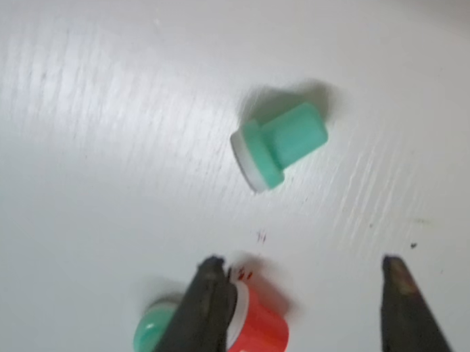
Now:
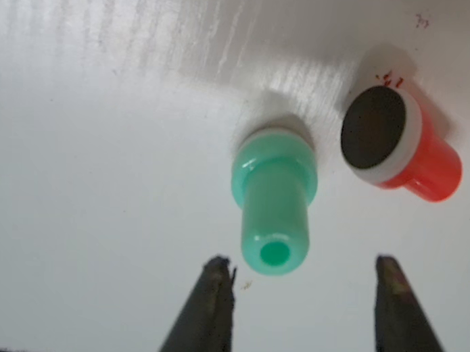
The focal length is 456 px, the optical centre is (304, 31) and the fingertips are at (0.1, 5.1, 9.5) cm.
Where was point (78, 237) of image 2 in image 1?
out of view
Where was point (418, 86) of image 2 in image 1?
[262, 279]
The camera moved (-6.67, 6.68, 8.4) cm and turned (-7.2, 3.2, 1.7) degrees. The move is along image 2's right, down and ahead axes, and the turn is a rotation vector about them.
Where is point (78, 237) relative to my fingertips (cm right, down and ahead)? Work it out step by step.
In image 1: out of view, so can't triangulate
Depth ≈ 15.2 cm
Right of the camera ≈ -7.6 cm
Down from the camera ≈ 6.5 cm
From the fingertips = (right, down, depth) - fingertips = (-7.6, 6.5, 15.2) - (0.1, 5.1, 9.5) = (-7.7, 1.4, 5.7) cm
Between the fingers? no
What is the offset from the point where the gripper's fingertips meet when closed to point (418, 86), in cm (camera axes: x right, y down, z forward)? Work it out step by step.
In image 1: (262, 279)
Lens distortion: small
With the camera's turn undone = (262, 279) rotated by (7.2, -3.2, -1.7) degrees = (245, 212)
Shift in x = 245 - 418 = -173 px
Pixels from centre = 245 - 304 = -59 px
Depth = (focal length * move right - pixels from centre * move ahead) / shift = (456 * (-6.67) - (-59) * 8.4) / (-173) = (-3041.52 - (-495.6)) / (-173) = -2545.92 / (-173) = 14.7 cm
Right of the camera = (x - centre x) * depth / focal length = (418 - 304) * 14.7 / 456 = 3.7 cm
Down from the camera = (y - centre y) * depth / focal length = (86 - 31) * 14.7 / 456 = 1.8 cm
From the fingertips = (right, down, depth) - fingertips = (3.7, 1.8, 14.7) - (0.1, 5.1, 9.5) = (3.6, -3.3, 5.2) cm
Between the fingers? no
